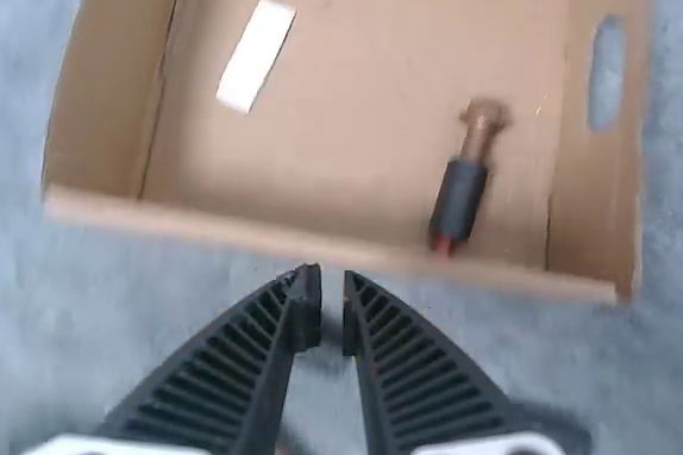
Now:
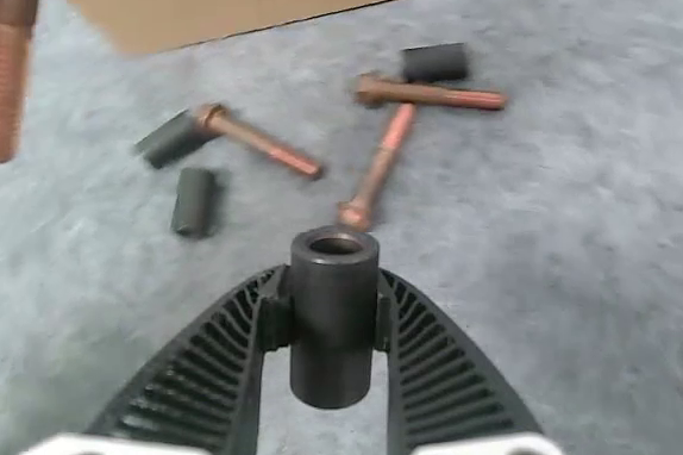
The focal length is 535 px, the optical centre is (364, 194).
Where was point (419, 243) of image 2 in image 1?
out of view
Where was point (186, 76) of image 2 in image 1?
[208, 298]
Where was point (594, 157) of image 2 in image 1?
out of view
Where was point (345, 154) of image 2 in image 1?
out of view
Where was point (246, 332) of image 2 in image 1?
on the gripper
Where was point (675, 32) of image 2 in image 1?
out of view
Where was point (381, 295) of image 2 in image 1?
on the gripper
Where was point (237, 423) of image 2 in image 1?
on the gripper
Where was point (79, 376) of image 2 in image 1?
out of view
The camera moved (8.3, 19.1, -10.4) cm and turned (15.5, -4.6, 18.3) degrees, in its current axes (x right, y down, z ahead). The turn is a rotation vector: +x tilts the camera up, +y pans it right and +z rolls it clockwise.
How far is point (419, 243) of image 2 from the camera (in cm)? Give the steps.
Match in image 1: out of view, so can't triangulate
Estimated depth ≈ 25.0 cm
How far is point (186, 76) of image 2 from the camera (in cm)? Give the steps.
Match in image 1: (208, 298)
Lens distortion: small
Corrected for the turn = (208, 298) rotated by (-15.5, 4.6, -18.3) degrees = (307, 498)
Shift in y = 498 − 76 = 422 px
Pixels from centre = 498 − 194 = 304 px
Depth = (focal length × move down − pixels from centre × move ahead) / shift = (535 × 19.1 − 304 × (-10.4)) / 422 = (10218.5 − (-3161.6)) / 422 = 13380.1 / 422 = 31.7 cm
